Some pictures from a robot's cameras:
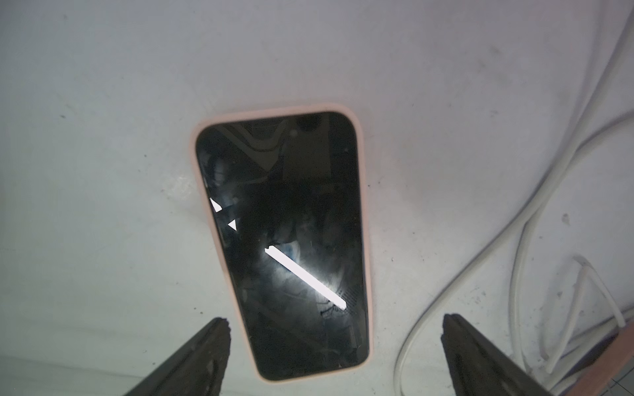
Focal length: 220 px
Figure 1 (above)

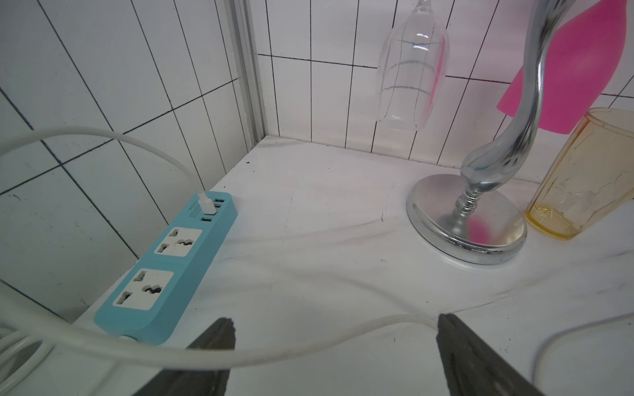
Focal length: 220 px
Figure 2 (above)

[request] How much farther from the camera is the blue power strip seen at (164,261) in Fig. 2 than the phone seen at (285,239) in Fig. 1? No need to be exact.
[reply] 4 inches
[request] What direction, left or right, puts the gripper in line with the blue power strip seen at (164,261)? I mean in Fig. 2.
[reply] Left
